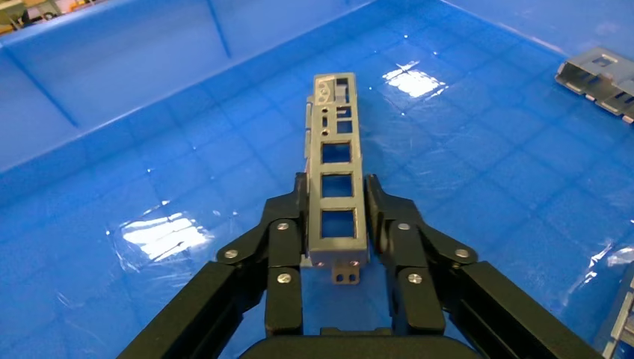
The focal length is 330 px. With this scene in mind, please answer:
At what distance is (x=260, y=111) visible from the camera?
24.9cm

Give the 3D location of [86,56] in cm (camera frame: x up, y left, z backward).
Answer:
(8.8, 16.1, -22.4)

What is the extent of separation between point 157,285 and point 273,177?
91 mm

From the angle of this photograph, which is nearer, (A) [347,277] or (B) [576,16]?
(A) [347,277]

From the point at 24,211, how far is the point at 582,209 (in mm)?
346

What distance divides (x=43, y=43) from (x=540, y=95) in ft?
1.09

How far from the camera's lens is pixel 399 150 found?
0.21m

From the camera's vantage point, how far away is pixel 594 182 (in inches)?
7.24

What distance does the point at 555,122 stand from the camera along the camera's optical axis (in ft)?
0.69

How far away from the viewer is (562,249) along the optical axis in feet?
0.54

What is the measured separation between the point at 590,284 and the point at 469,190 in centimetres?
7.0

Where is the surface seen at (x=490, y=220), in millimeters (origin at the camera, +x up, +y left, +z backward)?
(-20, -95, -179)

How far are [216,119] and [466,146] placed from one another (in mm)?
180

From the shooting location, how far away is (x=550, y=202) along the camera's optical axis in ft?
0.59

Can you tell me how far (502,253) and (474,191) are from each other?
39 mm

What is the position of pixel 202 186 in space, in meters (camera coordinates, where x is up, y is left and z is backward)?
(-0.002, 0.076, -0.215)

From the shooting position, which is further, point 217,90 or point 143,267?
point 217,90

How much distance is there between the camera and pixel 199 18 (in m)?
0.25

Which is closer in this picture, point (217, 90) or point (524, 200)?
point (524, 200)

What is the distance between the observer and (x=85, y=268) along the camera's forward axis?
0.621 feet

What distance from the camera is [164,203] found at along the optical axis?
0.689 ft
